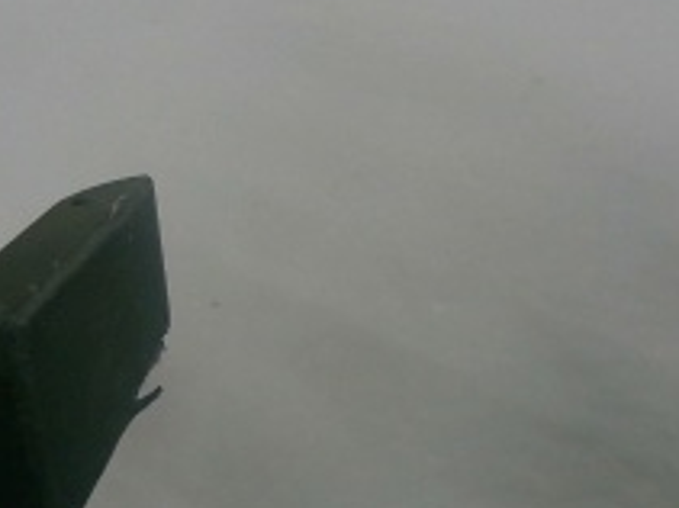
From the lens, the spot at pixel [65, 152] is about 14.9 centimeters away.
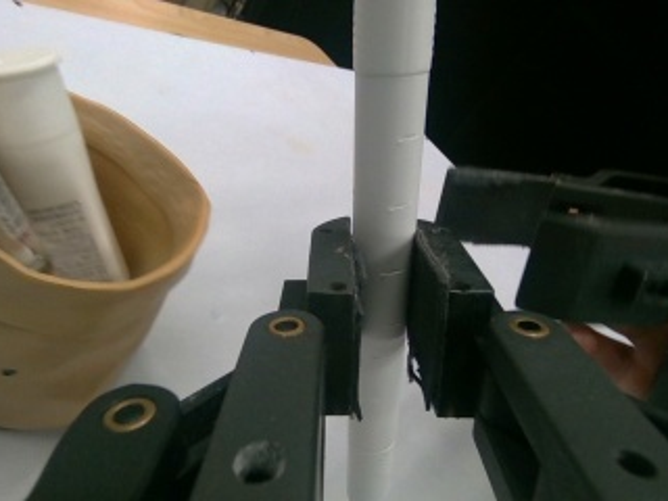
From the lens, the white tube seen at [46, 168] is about 11.8 centimeters away.
